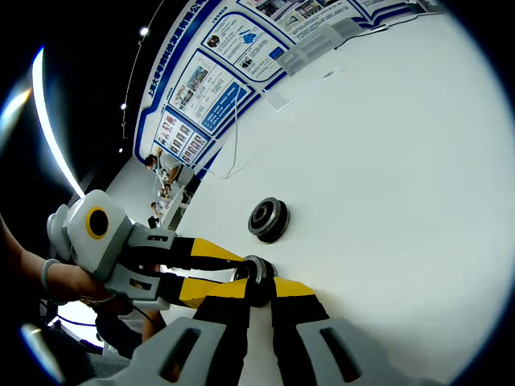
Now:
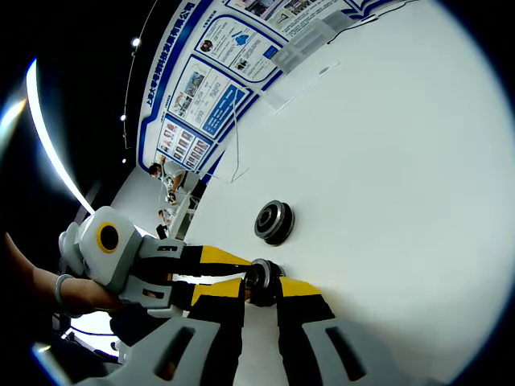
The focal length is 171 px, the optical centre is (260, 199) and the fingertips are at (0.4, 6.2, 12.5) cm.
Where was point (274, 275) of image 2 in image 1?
[268, 274]
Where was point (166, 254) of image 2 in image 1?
[155, 244]
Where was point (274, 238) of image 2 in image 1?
[268, 235]
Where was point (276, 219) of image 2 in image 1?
[271, 217]
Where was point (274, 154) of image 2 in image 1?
[272, 153]
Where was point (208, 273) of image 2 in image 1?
[198, 267]
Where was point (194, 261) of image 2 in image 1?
[184, 253]
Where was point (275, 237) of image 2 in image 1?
[269, 234]
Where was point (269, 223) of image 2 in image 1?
[264, 220]
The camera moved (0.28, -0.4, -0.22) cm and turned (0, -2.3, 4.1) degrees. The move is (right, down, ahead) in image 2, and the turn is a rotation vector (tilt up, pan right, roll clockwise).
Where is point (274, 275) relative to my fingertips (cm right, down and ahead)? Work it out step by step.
In image 1: (268, 274)
Lens distortion: small
With the camera's turn undone = (268, 274) rotated by (0, 2.3, -4.1) degrees = (280, 273)
Shift in x = 280 - 274 = 6 px, too small to triangulate
Depth ≈ 12.6 cm
Right of the camera ≈ 1.1 cm
Down from the camera ≈ 6.1 cm
From the fingertips = (right, down, depth) - fingertips = (1.1, 6.1, 12.6) - (0.4, 6.2, 12.5) = (0.7, -0.1, 0.1) cm
Would closing now pinch that exact spot? yes
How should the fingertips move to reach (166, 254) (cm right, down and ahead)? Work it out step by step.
In image 1: (155, 244)
Lens distortion: too large to triangulate
Depth ≈ 14.4 cm
Right of the camera ≈ -9.3 cm
Down from the camera ≈ 5.5 cm
From the fingertips = (right, down, depth) - fingertips = (-9.3, 5.5, 14.4) - (0.4, 6.2, 12.5) = (-9.7, -0.7, 1.9) cm
Would closing now pinch that exact spot? no
